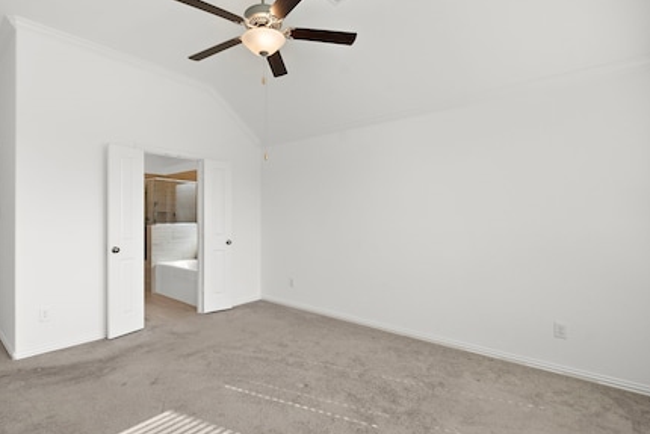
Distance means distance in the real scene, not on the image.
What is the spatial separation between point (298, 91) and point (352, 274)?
7.52 feet

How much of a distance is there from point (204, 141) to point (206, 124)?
0.22m

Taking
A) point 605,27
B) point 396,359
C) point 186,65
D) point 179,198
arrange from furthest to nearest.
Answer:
point 179,198
point 186,65
point 396,359
point 605,27

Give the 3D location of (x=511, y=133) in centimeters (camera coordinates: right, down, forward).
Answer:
(164, -75, 363)

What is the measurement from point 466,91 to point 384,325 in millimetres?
2603

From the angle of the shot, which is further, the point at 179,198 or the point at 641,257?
the point at 179,198

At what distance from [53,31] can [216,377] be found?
11.3 ft

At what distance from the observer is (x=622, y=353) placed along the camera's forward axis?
10.2 feet

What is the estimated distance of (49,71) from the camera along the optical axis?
10.8 feet

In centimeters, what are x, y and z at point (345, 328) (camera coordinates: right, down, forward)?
(20, 127, 441)

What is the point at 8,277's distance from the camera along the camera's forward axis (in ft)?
10.8

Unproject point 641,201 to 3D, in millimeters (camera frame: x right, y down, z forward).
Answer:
(2275, -114, 3050)

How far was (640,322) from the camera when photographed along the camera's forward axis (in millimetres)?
3060

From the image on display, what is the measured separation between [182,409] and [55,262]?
2.02 m

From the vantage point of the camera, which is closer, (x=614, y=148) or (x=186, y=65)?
(x=614, y=148)

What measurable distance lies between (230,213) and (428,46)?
3129 millimetres

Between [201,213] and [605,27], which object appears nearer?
[605,27]

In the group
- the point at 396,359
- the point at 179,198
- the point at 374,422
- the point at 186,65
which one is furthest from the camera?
the point at 179,198

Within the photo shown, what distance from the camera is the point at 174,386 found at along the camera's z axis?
2764 millimetres

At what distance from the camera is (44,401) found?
2400mm

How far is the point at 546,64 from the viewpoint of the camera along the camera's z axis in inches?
130

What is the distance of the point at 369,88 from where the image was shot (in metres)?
4.12

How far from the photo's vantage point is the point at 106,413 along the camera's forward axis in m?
2.32
